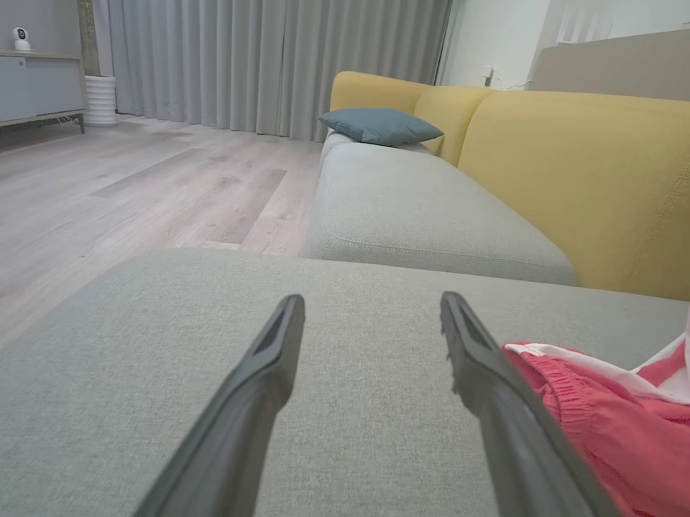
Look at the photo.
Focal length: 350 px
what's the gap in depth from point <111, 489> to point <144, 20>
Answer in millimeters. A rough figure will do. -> Approx. 2998 mm.
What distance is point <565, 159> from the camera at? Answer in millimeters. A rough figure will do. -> Approx. 850 mm.
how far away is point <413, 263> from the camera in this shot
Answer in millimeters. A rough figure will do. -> Approx. 656 mm.
